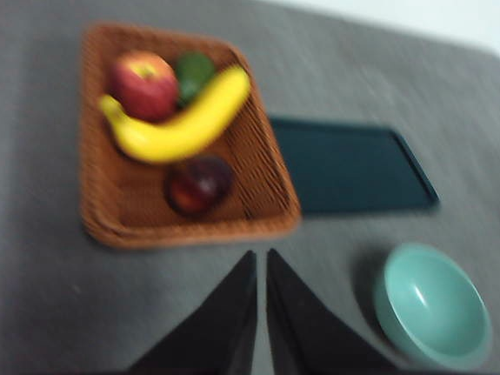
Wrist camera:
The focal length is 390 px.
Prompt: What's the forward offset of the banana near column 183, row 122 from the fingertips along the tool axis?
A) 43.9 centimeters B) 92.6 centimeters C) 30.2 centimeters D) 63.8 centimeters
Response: C)

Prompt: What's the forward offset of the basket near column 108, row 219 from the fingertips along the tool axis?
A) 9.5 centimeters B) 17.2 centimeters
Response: B)

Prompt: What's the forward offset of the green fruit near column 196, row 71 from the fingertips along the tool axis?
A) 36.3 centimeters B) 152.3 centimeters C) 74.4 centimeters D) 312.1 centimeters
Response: A)

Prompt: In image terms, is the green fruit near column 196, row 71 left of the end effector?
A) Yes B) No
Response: A)

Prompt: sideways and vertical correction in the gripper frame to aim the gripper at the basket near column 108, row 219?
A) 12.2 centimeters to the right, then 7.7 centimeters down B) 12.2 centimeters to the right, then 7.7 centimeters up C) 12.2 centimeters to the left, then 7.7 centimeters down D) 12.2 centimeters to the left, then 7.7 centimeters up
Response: C)

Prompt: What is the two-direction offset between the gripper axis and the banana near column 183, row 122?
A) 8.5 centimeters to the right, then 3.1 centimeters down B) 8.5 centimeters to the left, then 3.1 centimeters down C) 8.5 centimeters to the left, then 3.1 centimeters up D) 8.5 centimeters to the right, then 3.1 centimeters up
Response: B)

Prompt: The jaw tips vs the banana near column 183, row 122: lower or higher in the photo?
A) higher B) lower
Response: B)

